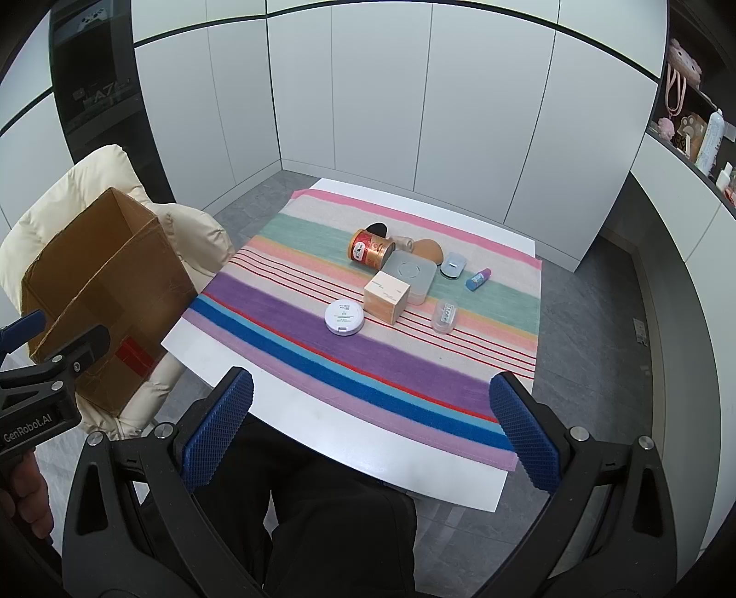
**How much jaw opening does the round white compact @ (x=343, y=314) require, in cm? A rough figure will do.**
6 cm

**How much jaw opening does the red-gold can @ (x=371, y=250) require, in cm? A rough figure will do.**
7 cm

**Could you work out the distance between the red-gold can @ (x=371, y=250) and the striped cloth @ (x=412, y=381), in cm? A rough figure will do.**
21 cm

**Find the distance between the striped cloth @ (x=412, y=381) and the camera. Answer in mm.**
355 mm

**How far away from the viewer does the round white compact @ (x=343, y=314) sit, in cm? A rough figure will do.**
40 cm

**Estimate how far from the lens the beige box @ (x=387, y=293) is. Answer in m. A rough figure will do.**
0.38 m

